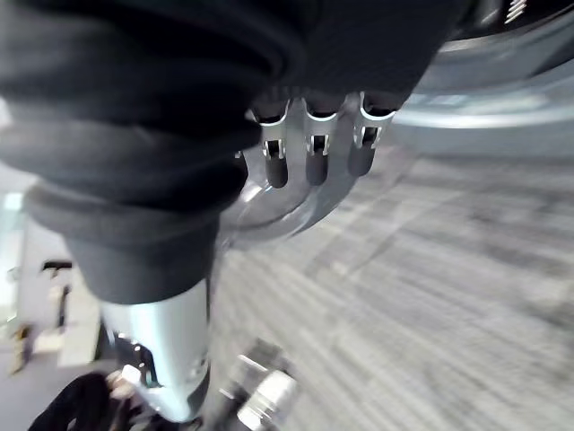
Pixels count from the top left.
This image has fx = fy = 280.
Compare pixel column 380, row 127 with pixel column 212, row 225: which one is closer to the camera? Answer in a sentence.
The closer one is pixel column 212, row 225.

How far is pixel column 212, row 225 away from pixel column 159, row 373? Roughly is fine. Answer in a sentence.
That's roughly 7 centimetres.

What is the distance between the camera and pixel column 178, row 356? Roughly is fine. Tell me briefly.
Approximately 11 centimetres.

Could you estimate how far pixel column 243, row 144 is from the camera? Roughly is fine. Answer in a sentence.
I'd estimate 7 centimetres.

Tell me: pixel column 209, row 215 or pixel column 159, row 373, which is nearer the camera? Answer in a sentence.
Pixel column 209, row 215 is in front.

